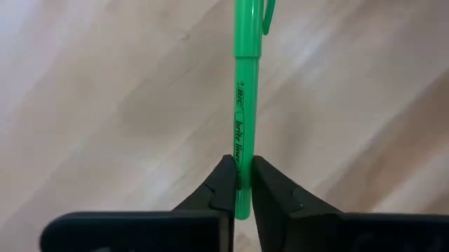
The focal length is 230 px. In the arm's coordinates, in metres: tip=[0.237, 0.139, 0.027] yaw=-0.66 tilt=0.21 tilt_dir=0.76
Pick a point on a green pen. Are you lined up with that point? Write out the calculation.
Green pen: pixel (251, 24)
Going straight down, the gripper lands at: (239, 148)
Offset right in the picture ≈ -0.001 m
Offset up in the picture ≈ 0.060 m
Picture right, in the arm's axes = (cos(yaw), sin(yaw)) = (cos(-0.66), sin(-0.66)) = (0.790, -0.613)
Picture up, in the arm's axes = (-sin(yaw), cos(yaw)) = (0.613, 0.790)
Move = offset right × picture right + offset up × picture up = -0.001 × (0.790, -0.613) + 0.060 × (0.613, 0.790) = (0.036, 0.048) m
Goal = tip + move = (0.237, 0.139) + (0.036, 0.048) = (0.273, 0.187) m
Distance to move = √(0.036² + 0.048²) = 0.060 m
Lined up (within 0.02 m)? 0.060 ≥ 0.02, so no
